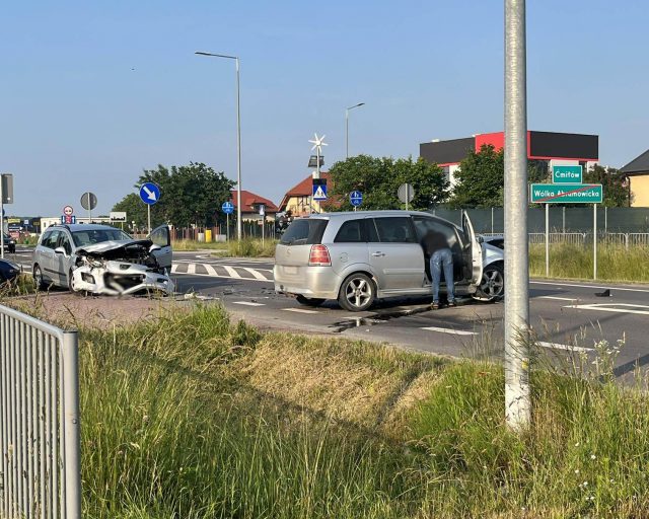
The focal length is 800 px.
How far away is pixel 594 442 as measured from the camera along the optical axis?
464cm

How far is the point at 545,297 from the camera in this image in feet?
52.1

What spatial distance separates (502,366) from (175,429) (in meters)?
2.43

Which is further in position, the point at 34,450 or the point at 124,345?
the point at 124,345

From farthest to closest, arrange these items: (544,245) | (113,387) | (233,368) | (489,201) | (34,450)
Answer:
1. (489,201)
2. (544,245)
3. (233,368)
4. (113,387)
5. (34,450)

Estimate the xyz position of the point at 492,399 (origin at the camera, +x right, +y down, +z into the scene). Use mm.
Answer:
(1188, 994, 5691)

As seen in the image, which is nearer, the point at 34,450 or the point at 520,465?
the point at 34,450

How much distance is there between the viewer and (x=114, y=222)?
251ft

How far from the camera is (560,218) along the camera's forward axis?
36250 mm

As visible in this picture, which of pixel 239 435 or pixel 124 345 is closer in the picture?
pixel 239 435

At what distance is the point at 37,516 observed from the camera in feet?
11.3

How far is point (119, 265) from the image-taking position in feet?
51.0

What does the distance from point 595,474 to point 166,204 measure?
2786 inches

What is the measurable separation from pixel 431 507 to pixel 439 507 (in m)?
0.12

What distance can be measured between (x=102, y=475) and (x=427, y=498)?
176cm

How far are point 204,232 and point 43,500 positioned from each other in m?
65.0

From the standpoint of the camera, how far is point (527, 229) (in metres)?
5.43

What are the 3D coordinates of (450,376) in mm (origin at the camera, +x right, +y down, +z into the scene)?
(974, 904, 6203)

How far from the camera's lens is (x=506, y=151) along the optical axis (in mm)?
5395

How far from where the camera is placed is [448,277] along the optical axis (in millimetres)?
13578

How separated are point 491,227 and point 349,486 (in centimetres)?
3462

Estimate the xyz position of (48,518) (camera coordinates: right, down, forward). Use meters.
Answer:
(-1.15, 1.07, 3.33)

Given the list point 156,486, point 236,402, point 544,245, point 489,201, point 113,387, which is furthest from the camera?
point 489,201
